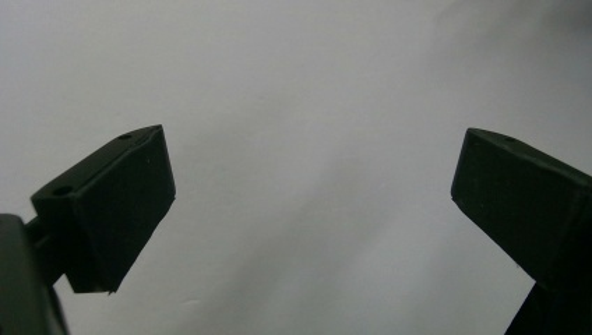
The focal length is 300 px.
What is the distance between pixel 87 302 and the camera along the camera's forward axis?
143 millimetres

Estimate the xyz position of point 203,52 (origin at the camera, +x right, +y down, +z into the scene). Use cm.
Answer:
(-6.9, -8.6, 22.5)

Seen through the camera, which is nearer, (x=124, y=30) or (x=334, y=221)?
(x=334, y=221)

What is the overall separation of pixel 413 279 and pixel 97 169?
5.73 inches

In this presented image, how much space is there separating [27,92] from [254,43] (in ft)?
0.519

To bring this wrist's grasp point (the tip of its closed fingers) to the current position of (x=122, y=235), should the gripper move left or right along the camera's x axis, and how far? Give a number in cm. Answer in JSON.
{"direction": "left", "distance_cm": 4.5}

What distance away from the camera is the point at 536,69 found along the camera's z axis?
8.85 inches

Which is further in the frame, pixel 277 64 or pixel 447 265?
pixel 277 64

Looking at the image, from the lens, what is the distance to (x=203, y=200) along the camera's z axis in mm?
169

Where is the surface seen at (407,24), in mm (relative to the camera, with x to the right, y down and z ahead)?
(90, -116, 245)

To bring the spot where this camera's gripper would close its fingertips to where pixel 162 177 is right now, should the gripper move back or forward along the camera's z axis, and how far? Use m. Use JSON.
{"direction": "back", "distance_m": 0.024}

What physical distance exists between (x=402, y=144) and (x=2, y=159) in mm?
241

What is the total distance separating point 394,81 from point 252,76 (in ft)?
0.332

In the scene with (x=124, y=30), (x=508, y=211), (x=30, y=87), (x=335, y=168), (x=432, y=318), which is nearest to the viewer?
(x=508, y=211)

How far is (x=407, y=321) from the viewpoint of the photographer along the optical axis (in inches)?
5.63

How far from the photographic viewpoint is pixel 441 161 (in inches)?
7.31

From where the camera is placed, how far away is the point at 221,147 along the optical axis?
0.186 metres

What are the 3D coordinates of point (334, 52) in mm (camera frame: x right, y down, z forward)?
(29, -87, 227)

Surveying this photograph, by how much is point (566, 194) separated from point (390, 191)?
115 millimetres

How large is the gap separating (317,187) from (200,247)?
0.234 feet

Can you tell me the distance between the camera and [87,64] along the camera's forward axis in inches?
8.49

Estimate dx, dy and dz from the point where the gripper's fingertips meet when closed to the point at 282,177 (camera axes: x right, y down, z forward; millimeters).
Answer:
(-13, 11, 70)

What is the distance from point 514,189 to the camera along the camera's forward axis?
7.2cm

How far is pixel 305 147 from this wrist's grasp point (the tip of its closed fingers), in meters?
0.080

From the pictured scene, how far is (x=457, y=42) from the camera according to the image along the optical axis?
0.236 m

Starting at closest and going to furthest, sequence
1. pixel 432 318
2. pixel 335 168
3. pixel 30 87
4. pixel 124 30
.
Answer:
pixel 432 318, pixel 335 168, pixel 30 87, pixel 124 30

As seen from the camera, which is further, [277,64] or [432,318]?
[277,64]
